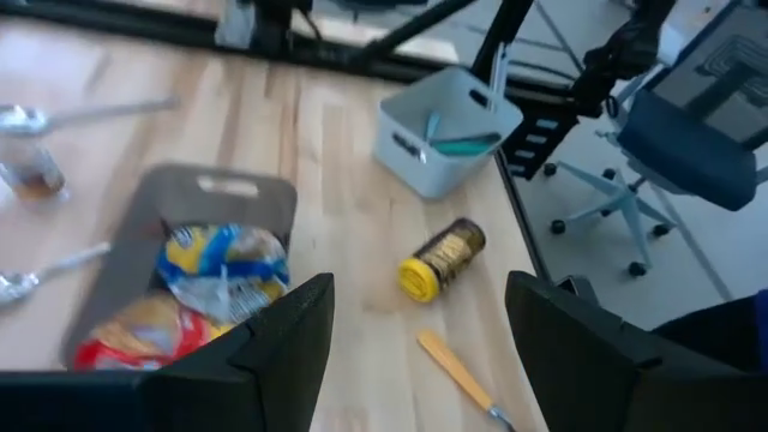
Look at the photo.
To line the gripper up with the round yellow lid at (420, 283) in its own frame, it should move 2.4 centimeters to the right and 14.7 centimeters down.
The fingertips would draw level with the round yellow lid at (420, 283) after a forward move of 26.4 centimeters.
